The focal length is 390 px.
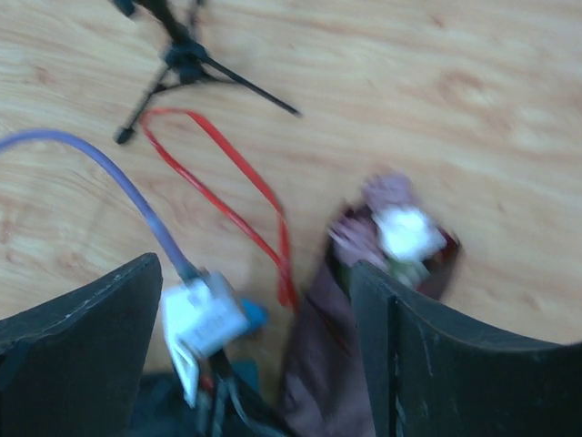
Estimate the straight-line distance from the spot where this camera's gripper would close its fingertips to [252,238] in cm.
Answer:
22.9

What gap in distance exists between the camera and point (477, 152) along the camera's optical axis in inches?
14.66

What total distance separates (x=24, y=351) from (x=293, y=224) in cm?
31.5

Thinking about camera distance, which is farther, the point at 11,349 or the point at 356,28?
the point at 356,28

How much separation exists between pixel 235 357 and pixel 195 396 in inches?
4.36

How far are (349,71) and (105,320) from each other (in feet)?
1.198

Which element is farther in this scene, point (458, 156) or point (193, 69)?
point (458, 156)

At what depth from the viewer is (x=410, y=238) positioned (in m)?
0.296

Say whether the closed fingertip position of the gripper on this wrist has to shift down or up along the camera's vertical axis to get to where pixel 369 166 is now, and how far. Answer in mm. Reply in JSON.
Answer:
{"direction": "up", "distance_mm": 67}

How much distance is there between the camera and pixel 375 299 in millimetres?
113

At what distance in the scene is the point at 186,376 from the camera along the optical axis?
0.251m

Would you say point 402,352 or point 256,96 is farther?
point 256,96

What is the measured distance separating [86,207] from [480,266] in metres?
0.390

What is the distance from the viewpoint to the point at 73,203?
0.402m

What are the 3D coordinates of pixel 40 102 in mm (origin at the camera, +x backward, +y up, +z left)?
(-427, 133, 287)

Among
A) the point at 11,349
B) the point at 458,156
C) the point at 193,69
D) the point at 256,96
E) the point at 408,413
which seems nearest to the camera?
the point at 11,349

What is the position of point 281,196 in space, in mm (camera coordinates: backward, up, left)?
(-382, 22, 10)

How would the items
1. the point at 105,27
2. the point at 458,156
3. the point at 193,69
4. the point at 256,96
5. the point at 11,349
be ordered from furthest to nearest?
1. the point at 105,27
2. the point at 256,96
3. the point at 458,156
4. the point at 193,69
5. the point at 11,349

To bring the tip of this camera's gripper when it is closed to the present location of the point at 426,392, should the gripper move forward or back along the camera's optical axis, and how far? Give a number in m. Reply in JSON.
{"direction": "back", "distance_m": 0.072}

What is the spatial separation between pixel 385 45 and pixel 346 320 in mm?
274

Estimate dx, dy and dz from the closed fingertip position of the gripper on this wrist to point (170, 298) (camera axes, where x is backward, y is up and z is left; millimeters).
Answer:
(-97, -34, 63)

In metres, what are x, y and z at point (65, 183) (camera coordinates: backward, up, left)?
(-0.407, 0.038, 0.244)

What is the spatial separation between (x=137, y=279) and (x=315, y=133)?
29.8 centimetres

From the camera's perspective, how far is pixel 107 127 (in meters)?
0.414

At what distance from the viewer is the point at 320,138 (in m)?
0.389

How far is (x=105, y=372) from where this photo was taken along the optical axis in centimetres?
9.8

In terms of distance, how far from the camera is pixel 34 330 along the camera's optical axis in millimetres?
75
